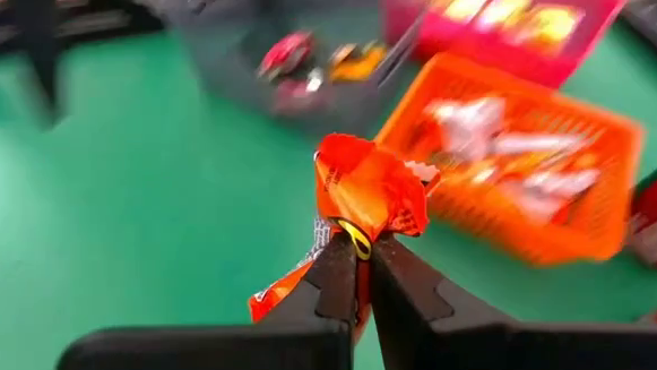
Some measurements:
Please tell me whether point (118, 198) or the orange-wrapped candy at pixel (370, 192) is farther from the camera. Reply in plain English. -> In this photo, of point (118, 198) and the orange-wrapped candy at pixel (370, 192), the more distant one is point (118, 198).
